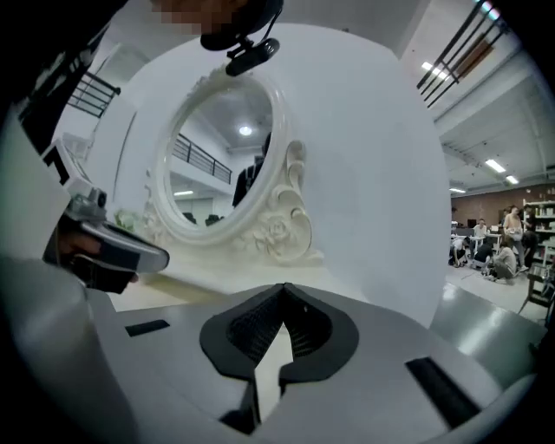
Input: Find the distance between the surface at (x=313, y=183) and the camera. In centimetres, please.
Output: 31.6
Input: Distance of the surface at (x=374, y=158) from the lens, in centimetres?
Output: 30.2
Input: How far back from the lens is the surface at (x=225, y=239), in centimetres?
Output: 32.7
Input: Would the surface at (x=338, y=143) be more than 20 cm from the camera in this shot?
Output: Yep.
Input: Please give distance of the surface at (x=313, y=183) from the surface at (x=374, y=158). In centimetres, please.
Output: 19.8
